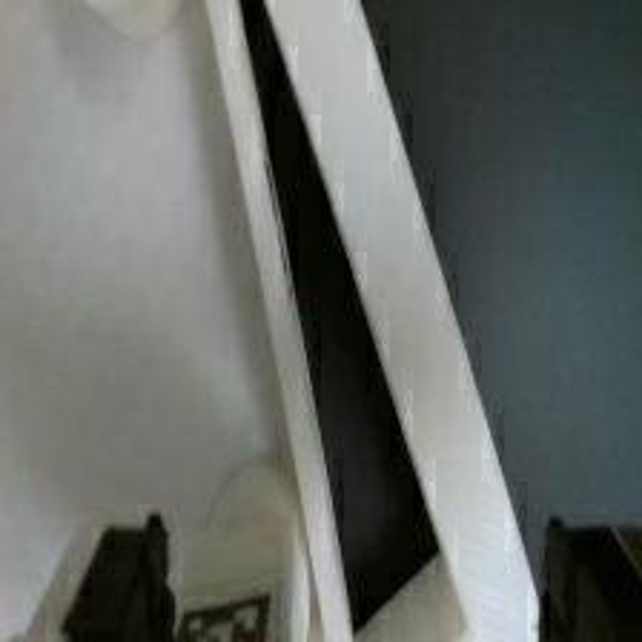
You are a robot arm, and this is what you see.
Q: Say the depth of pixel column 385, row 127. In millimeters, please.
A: 119 millimeters
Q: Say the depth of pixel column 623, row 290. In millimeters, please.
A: 155 millimeters
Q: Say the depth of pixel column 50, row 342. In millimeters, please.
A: 146 millimeters
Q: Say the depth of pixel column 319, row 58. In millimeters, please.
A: 117 millimeters
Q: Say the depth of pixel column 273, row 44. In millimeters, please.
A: 140 millimeters
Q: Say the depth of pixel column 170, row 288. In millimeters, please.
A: 146 millimeters
